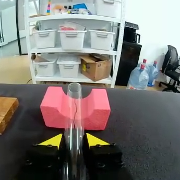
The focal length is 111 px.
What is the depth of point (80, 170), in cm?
8.5
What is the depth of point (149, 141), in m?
0.118
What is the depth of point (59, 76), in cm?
147.5
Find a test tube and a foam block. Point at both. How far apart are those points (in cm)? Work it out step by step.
Test tube: pixel (73, 124), depth ≈ 11.3 cm
Foam block: pixel (94, 110), depth ≈ 11.9 cm
Difference across the image ≈ 2.7 cm
Depth difference = 11.9 − 11.3 = 0.6 cm
Total distance = √(difference across the image² + depth difference²) = √(2.7² + 0.6²) = 2.8 cm
